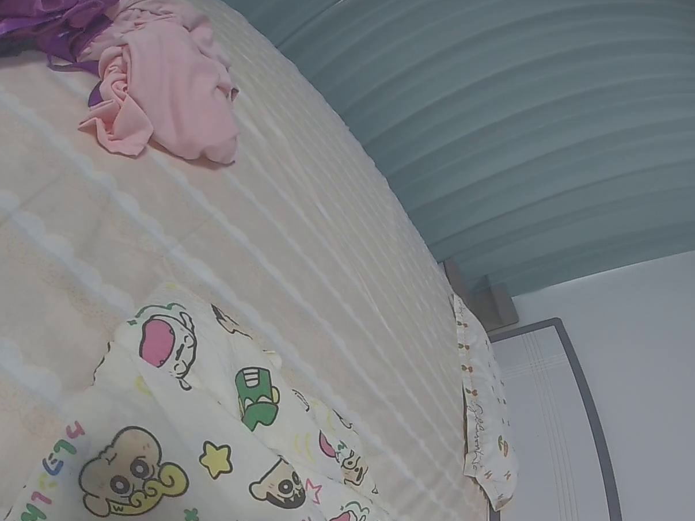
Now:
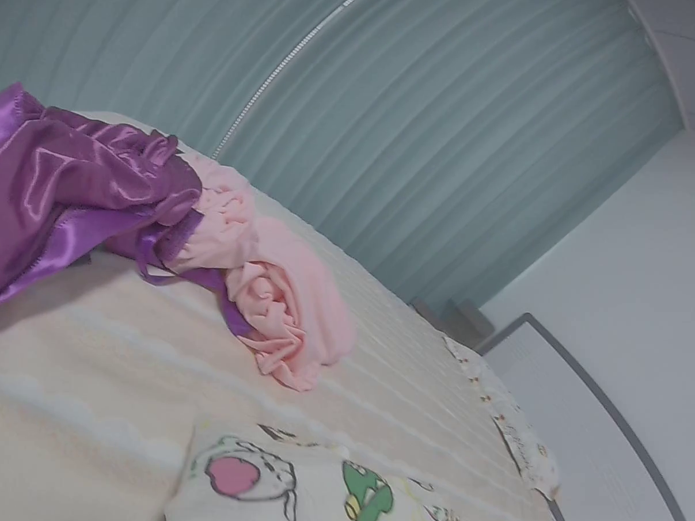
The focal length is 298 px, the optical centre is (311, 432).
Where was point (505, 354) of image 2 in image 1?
[517, 348]
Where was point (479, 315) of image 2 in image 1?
[508, 303]
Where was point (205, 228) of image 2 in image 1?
[110, 30]
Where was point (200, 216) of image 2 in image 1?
[109, 22]
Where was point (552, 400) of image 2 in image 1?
[543, 412]
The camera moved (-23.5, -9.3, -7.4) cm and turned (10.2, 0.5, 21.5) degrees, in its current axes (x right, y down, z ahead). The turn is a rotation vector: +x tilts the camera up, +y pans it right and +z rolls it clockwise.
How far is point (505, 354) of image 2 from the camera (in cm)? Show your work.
Match in image 1: (517, 348)
Lens distortion: too large to triangulate
Depth by eye ≈ 140.4 cm
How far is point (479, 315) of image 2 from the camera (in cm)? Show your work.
Match in image 1: (508, 303)
Lens distortion: too large to triangulate
Depth by eye ≈ 159.8 cm
